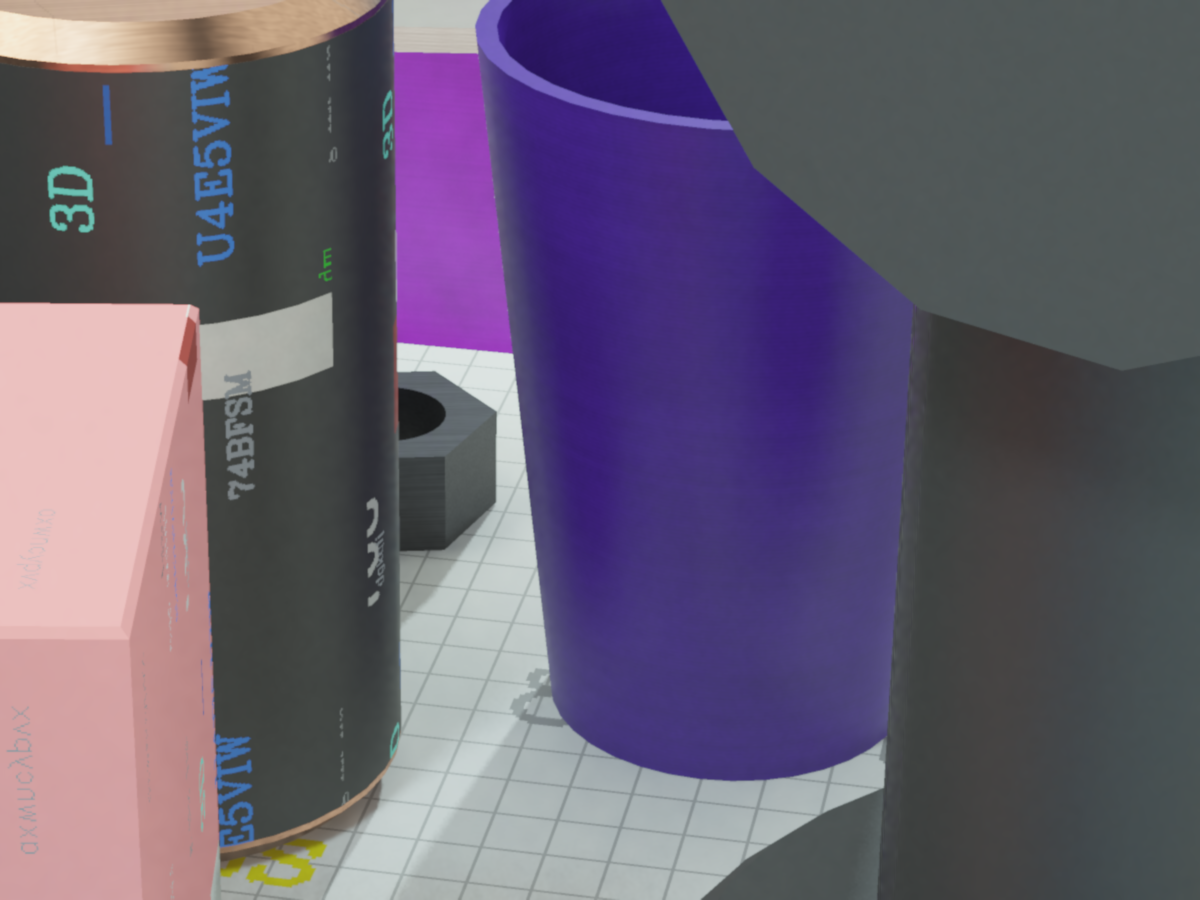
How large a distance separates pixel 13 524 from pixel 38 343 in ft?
0.127

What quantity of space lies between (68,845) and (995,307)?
0.310 ft

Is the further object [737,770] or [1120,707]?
[737,770]

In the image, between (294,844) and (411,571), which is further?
(411,571)

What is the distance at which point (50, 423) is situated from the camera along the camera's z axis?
0.333 metres

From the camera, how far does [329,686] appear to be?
18.82 inches

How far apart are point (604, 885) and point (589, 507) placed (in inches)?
2.06

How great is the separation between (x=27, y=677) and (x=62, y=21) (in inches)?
5.84

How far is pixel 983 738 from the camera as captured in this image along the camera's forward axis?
0.354 m

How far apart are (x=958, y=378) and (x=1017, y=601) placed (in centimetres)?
2.3

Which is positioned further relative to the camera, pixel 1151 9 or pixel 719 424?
pixel 719 424

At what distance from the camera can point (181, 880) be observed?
1.134 feet

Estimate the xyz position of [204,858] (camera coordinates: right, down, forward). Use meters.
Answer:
(-0.042, 0.043, 0.370)

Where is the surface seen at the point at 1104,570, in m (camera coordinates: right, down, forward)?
(0.048, 0.012, 0.336)

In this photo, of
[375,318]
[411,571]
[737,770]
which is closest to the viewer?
[375,318]

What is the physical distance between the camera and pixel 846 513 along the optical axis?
1.588 feet

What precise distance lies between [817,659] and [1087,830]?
149 millimetres

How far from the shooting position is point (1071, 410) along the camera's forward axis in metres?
0.332

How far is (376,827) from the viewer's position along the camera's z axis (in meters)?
0.493

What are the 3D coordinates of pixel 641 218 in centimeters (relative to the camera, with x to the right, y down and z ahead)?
(0.5, -3.0, 45.9)

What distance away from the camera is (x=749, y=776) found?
505mm

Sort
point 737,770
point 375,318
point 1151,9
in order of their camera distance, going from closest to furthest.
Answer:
point 1151,9 → point 375,318 → point 737,770

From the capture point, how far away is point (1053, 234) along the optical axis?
0.307 m
